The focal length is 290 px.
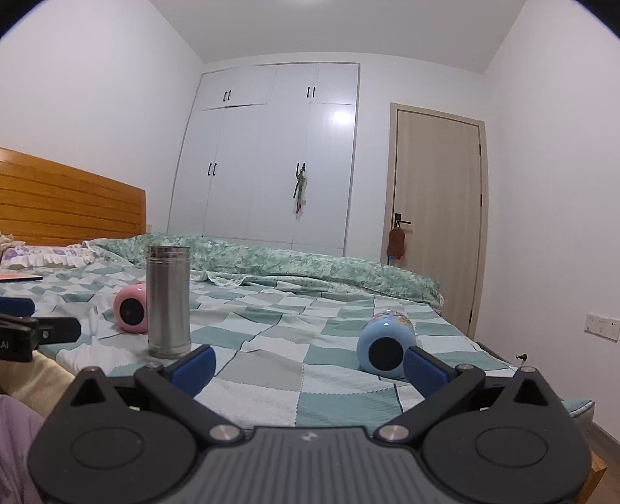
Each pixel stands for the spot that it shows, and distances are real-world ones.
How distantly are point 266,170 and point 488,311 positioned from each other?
2.26m

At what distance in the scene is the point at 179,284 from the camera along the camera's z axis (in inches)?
13.68

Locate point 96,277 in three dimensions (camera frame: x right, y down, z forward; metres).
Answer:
(-0.800, -0.005, 0.849)

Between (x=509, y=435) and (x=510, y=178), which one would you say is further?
(x=510, y=178)

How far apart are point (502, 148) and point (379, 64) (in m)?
1.43

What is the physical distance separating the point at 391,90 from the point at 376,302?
2279 millimetres

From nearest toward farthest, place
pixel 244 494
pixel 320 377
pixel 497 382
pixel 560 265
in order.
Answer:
pixel 244 494, pixel 497 382, pixel 320 377, pixel 560 265

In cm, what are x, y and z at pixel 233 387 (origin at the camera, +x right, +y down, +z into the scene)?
(-8.2, 11.3, 28.0)

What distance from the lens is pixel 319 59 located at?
2294mm

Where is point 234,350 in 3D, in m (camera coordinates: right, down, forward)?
(-0.115, 0.106, 0.409)

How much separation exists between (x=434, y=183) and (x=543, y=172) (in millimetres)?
1013

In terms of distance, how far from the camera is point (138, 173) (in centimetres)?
203.1

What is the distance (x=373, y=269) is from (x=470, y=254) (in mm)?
1486

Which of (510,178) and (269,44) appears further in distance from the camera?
(269,44)

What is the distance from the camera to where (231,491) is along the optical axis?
4.1 centimetres

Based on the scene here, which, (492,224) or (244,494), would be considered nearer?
(244,494)

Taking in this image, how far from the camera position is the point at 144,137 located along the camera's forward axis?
77.88 inches

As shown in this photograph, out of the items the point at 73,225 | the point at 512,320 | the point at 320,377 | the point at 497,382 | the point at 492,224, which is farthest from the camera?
the point at 492,224

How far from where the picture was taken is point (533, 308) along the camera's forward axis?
1.42 metres

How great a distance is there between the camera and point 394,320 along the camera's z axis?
1.230ft

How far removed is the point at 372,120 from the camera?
7.431 feet

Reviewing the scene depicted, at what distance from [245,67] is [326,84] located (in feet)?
3.05

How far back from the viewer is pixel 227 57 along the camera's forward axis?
2.40 m
